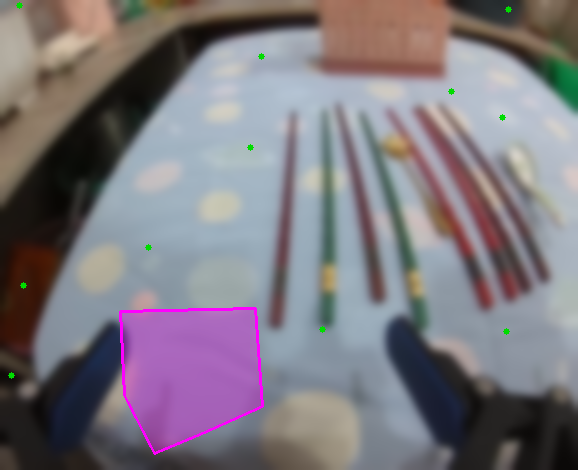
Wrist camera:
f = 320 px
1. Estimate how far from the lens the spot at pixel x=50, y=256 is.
Close to 384 mm.
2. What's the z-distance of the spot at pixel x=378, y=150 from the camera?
The spot at pixel x=378, y=150 sits about 278 mm away.
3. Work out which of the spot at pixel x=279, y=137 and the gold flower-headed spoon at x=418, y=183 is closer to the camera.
The gold flower-headed spoon at x=418, y=183 is nearer the lens.
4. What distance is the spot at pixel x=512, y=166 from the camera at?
Roughly 243 mm from the viewpoint.
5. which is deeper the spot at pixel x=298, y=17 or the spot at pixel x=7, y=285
It's the spot at pixel x=298, y=17.
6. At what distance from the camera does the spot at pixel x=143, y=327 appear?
It's 186 mm away.
